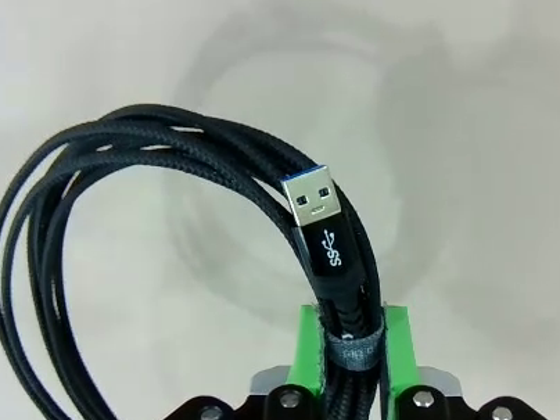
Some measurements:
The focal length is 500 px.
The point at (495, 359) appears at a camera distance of 22.7 cm.
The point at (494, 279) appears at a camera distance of 21.7 cm.
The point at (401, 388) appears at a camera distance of 10.4 cm.
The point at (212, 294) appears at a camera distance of 26.6 cm.
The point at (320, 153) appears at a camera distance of 22.6 cm.
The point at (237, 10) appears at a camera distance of 22.0 cm.
